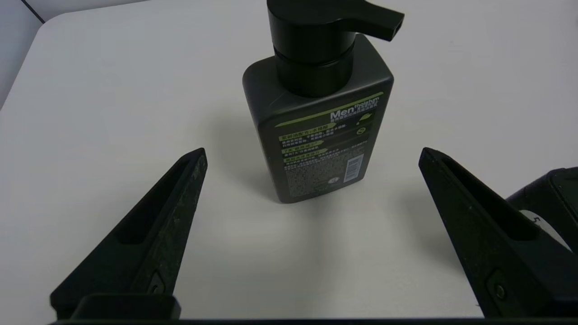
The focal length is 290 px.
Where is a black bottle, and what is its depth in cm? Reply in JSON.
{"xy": [318, 87], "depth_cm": 11.6}
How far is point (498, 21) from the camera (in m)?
0.282
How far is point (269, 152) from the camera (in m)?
0.143
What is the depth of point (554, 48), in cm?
25.9
